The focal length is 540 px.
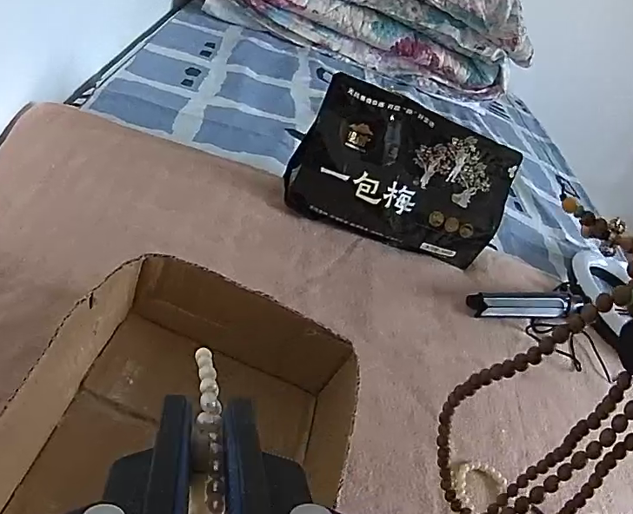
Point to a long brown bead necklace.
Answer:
[574, 440]

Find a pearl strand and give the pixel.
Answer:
(203, 377)

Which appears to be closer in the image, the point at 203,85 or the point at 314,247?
the point at 314,247

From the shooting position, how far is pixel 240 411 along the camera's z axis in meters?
0.111

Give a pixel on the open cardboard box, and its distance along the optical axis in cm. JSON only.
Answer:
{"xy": [28, 416], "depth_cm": 24.7}

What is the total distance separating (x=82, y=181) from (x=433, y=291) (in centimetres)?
37.4

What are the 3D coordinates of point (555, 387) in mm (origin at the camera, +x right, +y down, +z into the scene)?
(264, 135, 530)

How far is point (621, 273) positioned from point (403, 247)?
489 millimetres

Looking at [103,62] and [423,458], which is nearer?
[423,458]

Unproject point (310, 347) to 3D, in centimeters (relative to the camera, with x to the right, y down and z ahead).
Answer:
(-0.3, 6.2, 36.9)

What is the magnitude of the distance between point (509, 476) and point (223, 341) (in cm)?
27.0

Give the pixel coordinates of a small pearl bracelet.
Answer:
(476, 481)

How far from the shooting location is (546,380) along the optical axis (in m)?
0.531

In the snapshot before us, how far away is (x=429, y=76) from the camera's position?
116.0 centimetres

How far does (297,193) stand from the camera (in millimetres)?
551

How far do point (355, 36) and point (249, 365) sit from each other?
904mm

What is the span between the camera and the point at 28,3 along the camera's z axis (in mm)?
425

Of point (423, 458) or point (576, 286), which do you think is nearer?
point (423, 458)

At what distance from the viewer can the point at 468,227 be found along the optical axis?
585 millimetres

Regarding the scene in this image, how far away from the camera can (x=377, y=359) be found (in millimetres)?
455

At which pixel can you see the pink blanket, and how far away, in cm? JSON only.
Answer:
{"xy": [45, 216], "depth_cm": 41.9}

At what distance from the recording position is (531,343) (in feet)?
1.878
